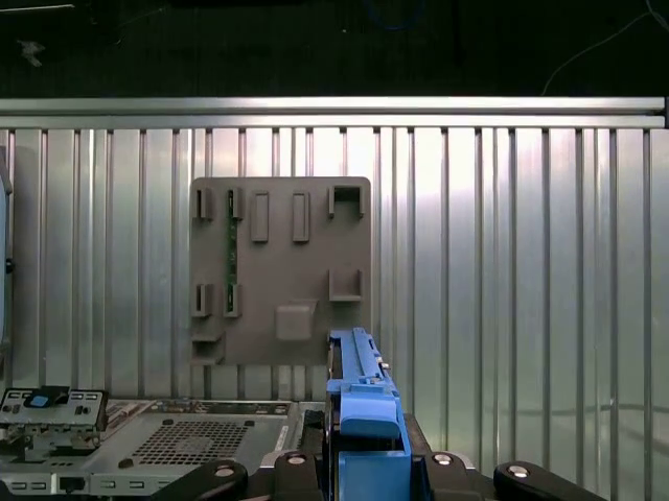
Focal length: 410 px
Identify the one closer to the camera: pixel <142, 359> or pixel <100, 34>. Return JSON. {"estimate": "pixel <142, 359>"}
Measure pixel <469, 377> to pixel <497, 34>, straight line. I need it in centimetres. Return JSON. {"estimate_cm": 119.7}
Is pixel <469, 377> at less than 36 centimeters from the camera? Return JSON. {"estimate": false}
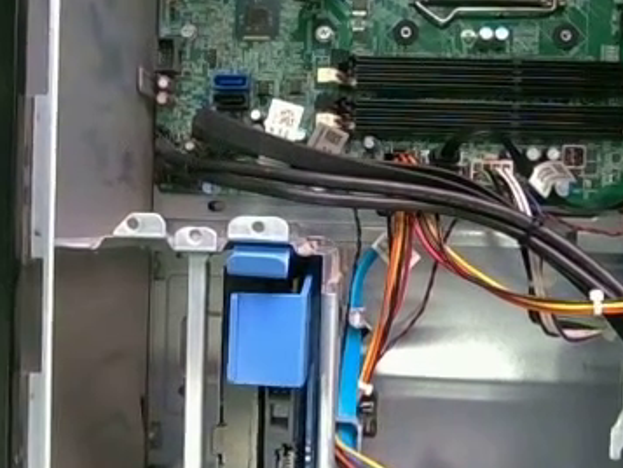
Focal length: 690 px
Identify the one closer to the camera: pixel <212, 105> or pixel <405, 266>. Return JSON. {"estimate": "pixel <405, 266>"}
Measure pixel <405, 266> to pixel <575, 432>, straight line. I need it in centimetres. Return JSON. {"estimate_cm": 14.2}
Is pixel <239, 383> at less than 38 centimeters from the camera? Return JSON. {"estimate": true}
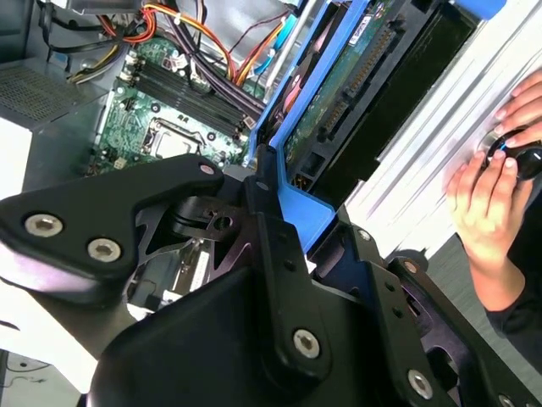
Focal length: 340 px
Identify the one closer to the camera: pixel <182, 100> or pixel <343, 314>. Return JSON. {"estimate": "pixel <343, 314>"}
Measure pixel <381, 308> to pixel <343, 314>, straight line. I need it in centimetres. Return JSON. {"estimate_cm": 1.0}
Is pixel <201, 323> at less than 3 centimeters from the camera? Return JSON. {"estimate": false}
